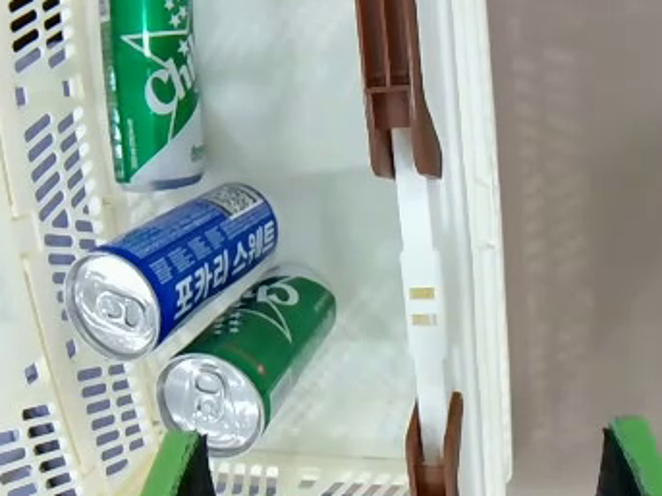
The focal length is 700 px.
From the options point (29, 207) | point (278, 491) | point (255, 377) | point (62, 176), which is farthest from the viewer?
point (278, 491)

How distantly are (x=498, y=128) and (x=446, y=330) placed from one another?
0.20 m

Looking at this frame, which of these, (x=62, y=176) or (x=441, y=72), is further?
(x=62, y=176)

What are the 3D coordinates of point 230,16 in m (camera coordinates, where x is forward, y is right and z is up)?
(0.380, -0.059, 0.130)

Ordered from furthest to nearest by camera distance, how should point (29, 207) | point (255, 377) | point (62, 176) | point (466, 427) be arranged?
1. point (62, 176)
2. point (29, 207)
3. point (255, 377)
4. point (466, 427)

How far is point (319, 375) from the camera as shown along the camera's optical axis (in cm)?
42.9

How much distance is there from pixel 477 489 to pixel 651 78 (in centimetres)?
22.2

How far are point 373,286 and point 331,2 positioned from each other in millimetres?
161

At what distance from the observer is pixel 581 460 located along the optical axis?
0.40m

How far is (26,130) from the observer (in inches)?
14.23

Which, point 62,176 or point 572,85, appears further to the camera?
point 62,176

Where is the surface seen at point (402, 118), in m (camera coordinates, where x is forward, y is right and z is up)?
(0.164, 0.017, 0.031)

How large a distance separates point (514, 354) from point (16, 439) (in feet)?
0.92

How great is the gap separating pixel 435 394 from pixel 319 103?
0.740 feet

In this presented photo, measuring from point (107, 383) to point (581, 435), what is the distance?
0.29m

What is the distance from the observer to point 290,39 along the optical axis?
1.225 ft

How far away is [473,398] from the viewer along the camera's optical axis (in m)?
0.23

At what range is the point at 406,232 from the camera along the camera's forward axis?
0.593 ft

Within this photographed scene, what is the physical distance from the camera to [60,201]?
1.277 ft

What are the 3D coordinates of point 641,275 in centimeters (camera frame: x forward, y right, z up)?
(35.2, 16.7, -1.5)

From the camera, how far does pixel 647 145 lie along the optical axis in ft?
1.09

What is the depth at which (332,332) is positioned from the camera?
0.42 meters
